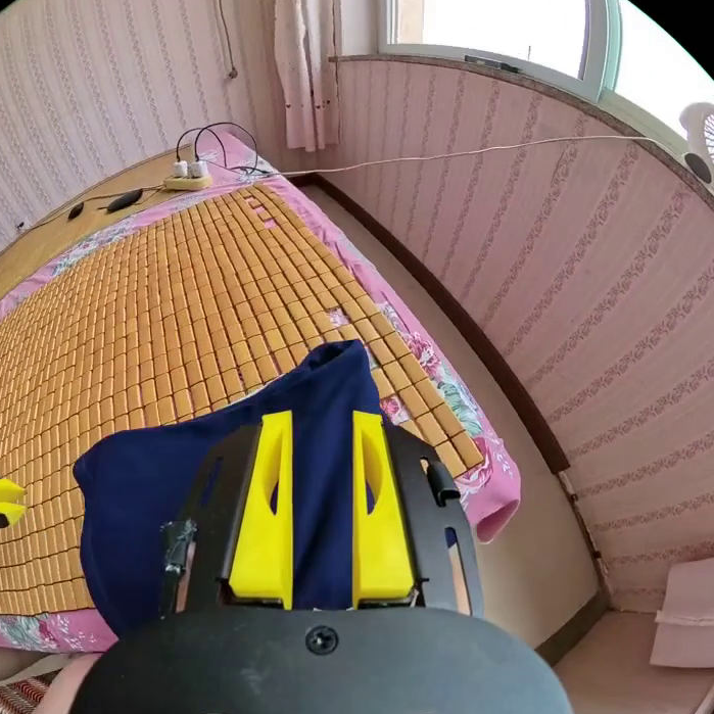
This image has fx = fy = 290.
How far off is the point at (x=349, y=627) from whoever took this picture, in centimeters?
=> 3.7 cm
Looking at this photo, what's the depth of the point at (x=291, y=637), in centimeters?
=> 3.4 cm
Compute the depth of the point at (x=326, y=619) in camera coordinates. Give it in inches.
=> 1.5 in
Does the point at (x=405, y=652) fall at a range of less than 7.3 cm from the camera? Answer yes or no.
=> yes
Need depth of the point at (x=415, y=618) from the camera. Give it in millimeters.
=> 39 mm
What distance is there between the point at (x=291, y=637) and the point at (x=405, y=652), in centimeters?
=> 2.1 cm
